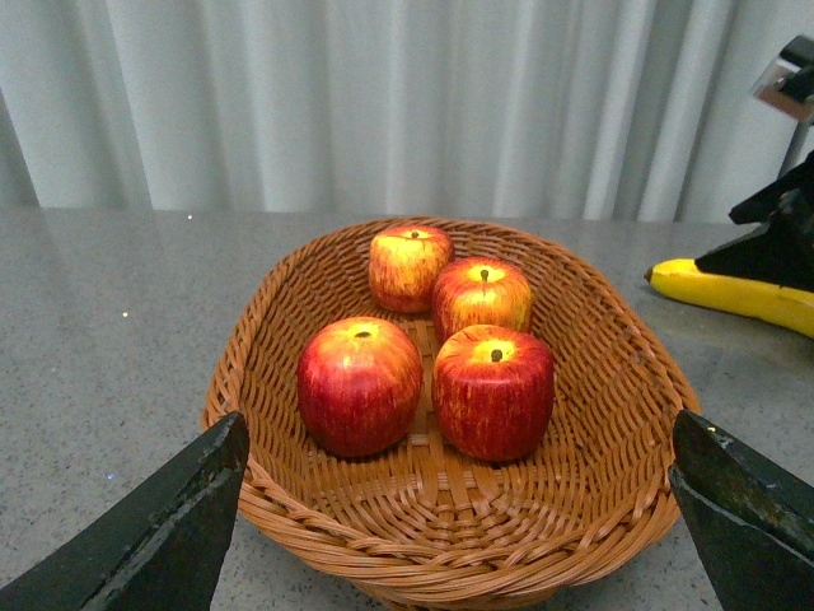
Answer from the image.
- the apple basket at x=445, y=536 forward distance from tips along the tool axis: 2.9 in
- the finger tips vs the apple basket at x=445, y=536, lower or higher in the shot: higher
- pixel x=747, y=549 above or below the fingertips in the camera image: below
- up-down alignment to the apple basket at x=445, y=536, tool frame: down 5.4 in
